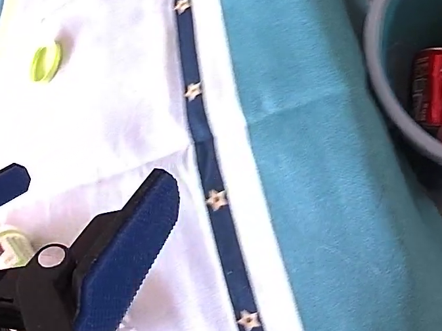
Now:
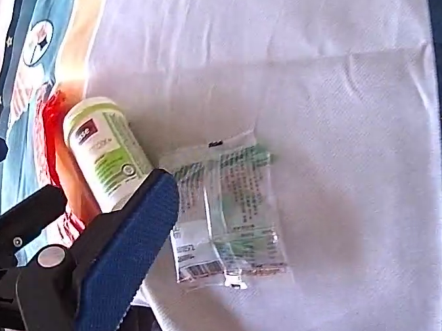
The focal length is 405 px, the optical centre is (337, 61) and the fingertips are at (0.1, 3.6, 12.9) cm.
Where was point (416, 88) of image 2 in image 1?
[186, 182]
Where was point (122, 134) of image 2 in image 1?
[21, 251]
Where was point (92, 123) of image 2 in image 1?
[0, 245]
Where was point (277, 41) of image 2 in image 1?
[101, 162]
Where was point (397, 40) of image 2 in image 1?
[170, 146]
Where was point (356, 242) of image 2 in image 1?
[173, 305]
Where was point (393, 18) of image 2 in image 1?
[166, 128]
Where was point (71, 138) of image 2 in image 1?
out of view
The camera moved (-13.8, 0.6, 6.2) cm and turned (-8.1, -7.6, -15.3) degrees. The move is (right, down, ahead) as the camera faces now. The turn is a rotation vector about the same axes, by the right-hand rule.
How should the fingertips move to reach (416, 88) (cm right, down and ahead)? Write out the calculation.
Match in image 1: (186, 182)
Lens distortion: too large to triangulate
Estimated depth ≈ 24.1 cm
Right of the camera = (x − centre x) × depth / focal length = (416 − 337) × 24.1 / 405 = 4.7 cm
Down from the camera = (y − centre y) × depth / focal length = (88 − 61) × 24.1 / 405 = 1.6 cm
From the fingertips = (right, down, depth) − fingertips = (4.7, 1.6, 24.1) − (0.1, 3.6, 12.9) = (4.6, -2.0, 11.2) cm
Would the fingertips close on that exact spot? no
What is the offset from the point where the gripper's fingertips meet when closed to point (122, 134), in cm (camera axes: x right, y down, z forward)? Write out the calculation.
Match in image 1: (21, 251)
Lens distortion: too large to triangulate
Estimated depth ≈ 25.2 cm
Right of the camera ≈ -15.0 cm
Down from the camera ≈ 5.2 cm
From the fingertips = (right, down, depth) − fingertips = (-15.0, 5.2, 25.2) − (0.1, 3.6, 12.9) = (-15.1, 1.6, 12.3) cm
Would the fingertips close on that exact spot? no
